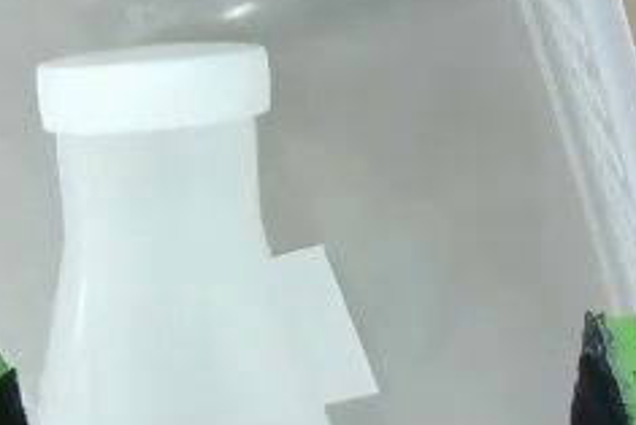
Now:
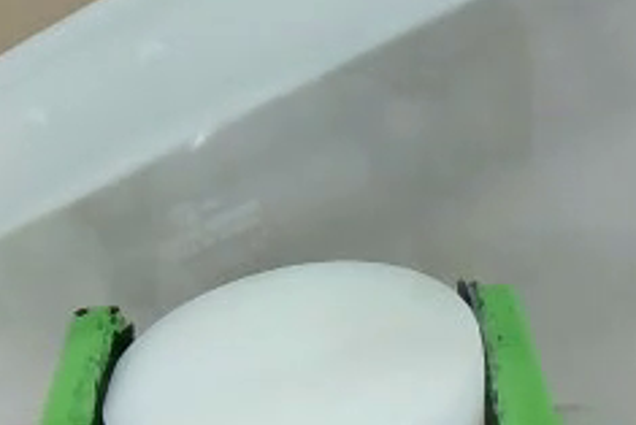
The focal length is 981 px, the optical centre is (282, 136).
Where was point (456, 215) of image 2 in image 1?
[305, 44]
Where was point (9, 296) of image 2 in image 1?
[18, 57]
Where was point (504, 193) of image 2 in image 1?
[339, 34]
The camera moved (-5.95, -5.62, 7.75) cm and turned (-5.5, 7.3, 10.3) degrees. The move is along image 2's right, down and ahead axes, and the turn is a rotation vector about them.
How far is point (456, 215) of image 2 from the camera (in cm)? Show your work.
In image 1: (305, 44)
Lens distortion: small
Corrected for the turn = (305, 44) rotated by (5.5, -7.3, -10.3) degrees = (154, -44)
Parallax in x = 154 - 456 = -302 px
Pixels from centre = 154 - 282 = -128 px
Depth = (focal length * move right - pixels from centre * move ahead) / parallax = (981 * (-5.95) - (-128) * 7.75) / (-302) = (-5836.95 - (-992)) / (-302) = -4844.95 / (-302) = 16.0 cm
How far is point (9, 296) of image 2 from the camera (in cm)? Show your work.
In image 1: (18, 57)
Lens distortion: too large to triangulate
Depth ≈ 16.2 cm
